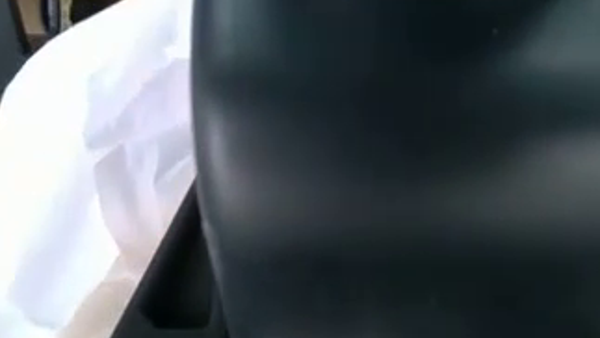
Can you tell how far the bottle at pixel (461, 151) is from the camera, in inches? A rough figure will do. About 2 in.
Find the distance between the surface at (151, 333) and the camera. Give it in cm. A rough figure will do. The surface at (151, 333) sits about 8 cm away.
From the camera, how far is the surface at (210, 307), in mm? 82 mm from the camera.
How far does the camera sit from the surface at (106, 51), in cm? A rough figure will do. About 20 cm.
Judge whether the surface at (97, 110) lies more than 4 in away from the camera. Yes
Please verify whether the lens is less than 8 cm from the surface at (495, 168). Yes
